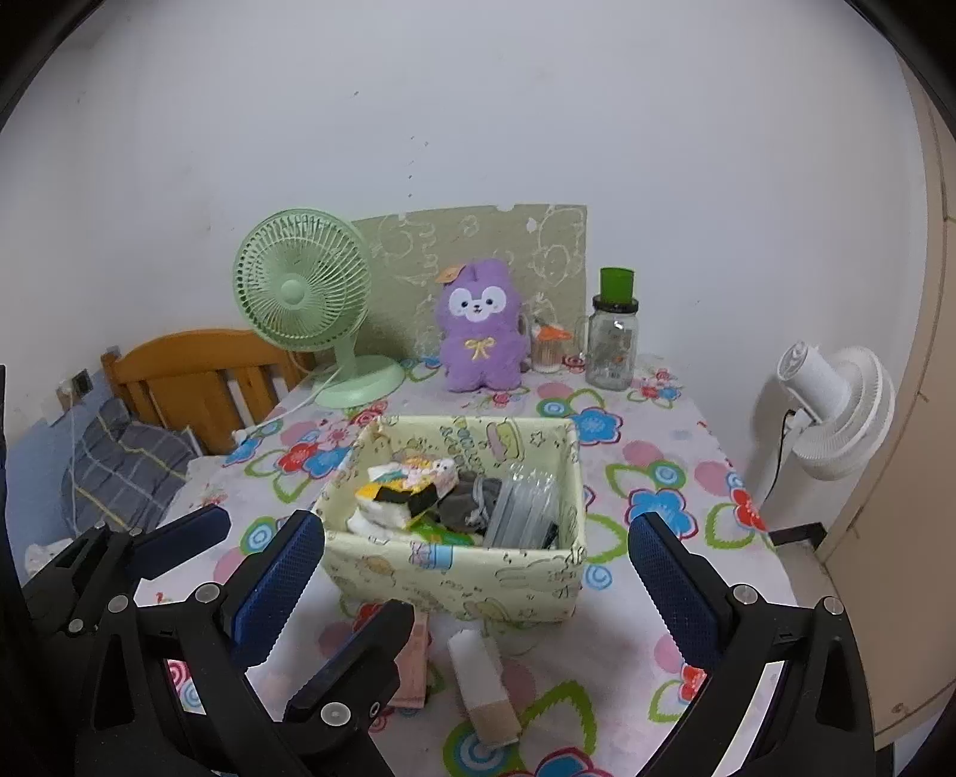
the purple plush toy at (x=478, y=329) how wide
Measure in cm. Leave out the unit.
13.1

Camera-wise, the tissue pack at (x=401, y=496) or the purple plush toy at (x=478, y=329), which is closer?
tissue pack

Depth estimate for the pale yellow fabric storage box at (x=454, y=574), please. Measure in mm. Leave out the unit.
221

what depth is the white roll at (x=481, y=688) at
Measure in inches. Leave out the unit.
7.9

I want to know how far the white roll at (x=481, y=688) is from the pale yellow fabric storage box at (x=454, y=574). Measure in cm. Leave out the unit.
9.0

